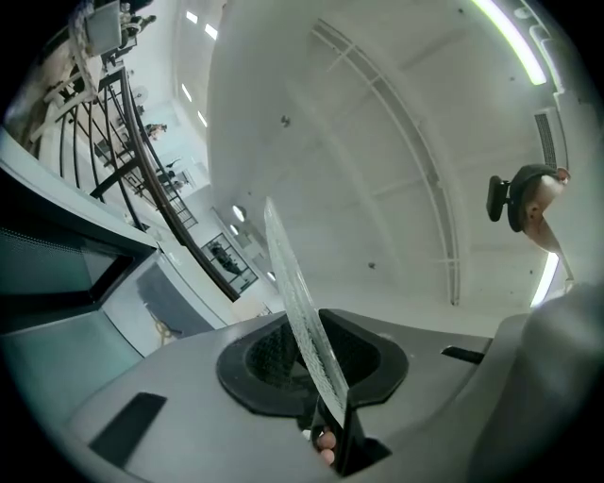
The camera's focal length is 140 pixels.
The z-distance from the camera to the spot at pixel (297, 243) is 4.47 m.
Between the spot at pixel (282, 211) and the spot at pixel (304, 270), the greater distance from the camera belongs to the spot at pixel (304, 270).
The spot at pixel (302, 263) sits 4.85 m from the camera.
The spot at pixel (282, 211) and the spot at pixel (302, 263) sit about 1.91 m from each other.
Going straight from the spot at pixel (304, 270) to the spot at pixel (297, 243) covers 1.06 m.
